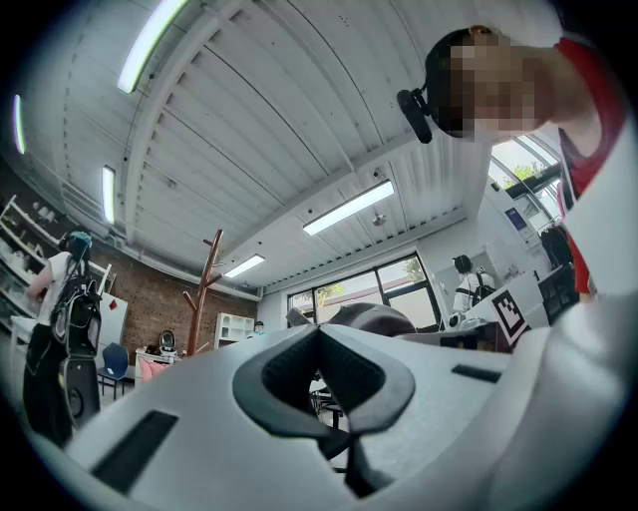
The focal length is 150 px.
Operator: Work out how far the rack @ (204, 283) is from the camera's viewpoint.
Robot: 0.55 m
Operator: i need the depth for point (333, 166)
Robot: 1.60 m
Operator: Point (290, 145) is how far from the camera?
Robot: 1.35 m
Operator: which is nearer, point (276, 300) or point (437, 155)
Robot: point (437, 155)
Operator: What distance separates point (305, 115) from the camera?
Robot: 1.11 m
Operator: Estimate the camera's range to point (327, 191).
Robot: 1.68 m
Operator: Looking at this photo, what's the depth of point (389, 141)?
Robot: 1.35 m
